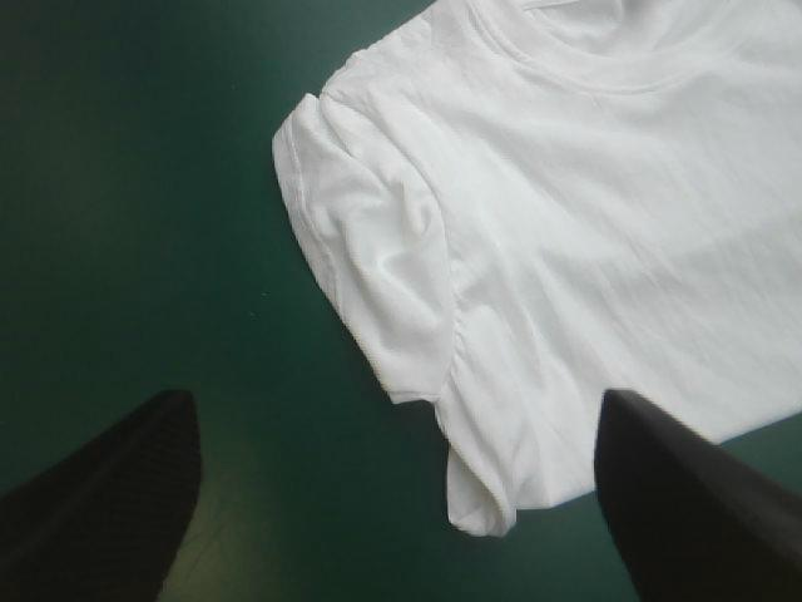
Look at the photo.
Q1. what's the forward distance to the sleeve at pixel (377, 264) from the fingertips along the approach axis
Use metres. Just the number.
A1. 0.207

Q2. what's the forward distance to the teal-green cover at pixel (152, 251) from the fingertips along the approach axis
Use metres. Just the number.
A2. 0.251

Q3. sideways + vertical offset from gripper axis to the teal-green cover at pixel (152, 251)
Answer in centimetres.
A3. left 14.4, down 4.9

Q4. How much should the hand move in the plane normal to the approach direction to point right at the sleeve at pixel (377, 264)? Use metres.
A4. left 0.009, down 0.041

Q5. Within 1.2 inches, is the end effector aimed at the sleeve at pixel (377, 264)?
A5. No

